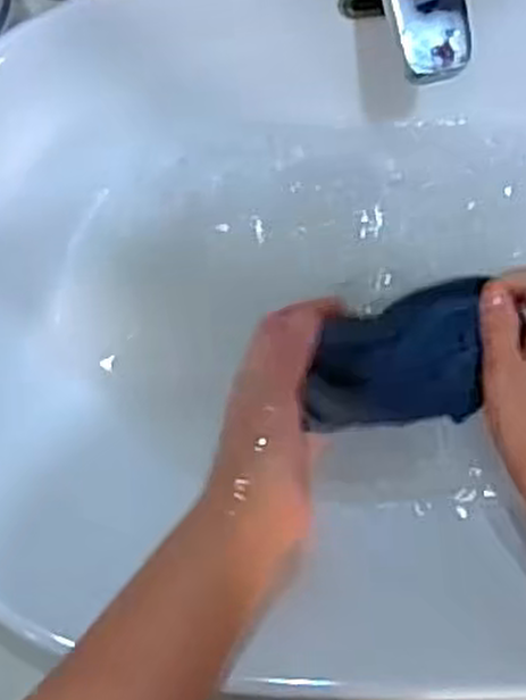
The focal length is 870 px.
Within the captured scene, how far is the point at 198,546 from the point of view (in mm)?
404

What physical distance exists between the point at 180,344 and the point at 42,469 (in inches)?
4.69

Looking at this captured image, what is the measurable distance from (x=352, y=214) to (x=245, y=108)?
0.094 metres

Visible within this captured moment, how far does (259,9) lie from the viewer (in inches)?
20.37

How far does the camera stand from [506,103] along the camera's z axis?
1.780 feet

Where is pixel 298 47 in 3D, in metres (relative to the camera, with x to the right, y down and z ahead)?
(0.021, -0.182, 0.526)

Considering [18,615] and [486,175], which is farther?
[486,175]

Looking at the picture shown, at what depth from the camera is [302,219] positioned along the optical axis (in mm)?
563

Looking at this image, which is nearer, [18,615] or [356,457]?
[18,615]

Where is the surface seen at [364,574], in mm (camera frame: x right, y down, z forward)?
(64, 142, 559)

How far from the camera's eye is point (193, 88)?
53.2 centimetres

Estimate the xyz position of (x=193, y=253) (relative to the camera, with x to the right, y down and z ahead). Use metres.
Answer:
(-0.045, -0.062, 0.563)

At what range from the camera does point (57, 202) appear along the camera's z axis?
525 mm

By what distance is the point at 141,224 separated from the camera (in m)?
0.550

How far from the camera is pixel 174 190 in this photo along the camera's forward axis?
0.550 metres

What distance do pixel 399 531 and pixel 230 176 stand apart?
0.249 metres

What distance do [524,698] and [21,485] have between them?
1.042 feet

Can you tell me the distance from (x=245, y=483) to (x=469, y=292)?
18.4cm

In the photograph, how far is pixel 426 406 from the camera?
0.521 metres

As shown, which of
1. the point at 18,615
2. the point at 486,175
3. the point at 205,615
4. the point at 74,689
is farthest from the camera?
the point at 486,175

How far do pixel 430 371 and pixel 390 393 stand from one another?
3.0 centimetres

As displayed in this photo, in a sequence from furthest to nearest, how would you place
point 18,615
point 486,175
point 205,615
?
point 486,175 → point 18,615 → point 205,615

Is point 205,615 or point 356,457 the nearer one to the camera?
point 205,615
